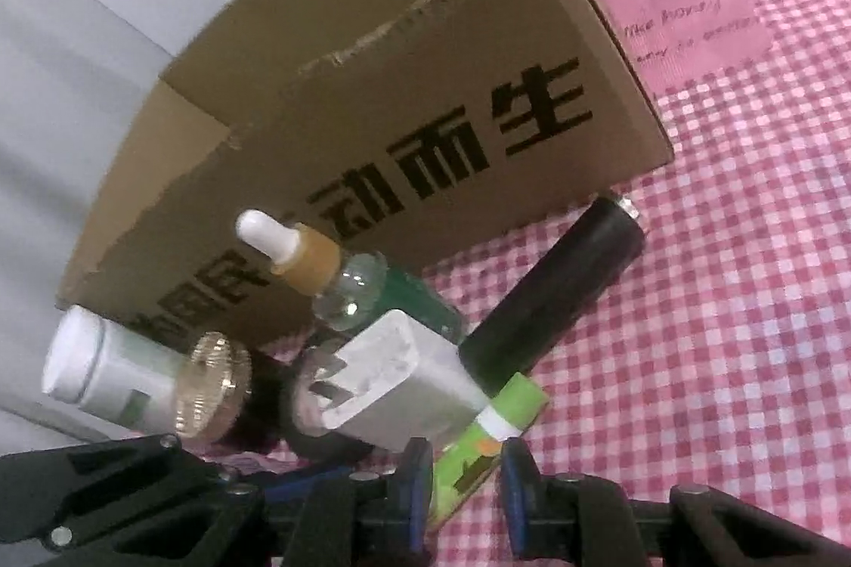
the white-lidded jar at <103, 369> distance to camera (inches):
9.2
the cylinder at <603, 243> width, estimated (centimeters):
2.2
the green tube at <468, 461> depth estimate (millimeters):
177
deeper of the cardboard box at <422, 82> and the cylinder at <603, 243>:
cylinder
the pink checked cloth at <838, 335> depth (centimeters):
13.7
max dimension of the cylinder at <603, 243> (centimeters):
7.6
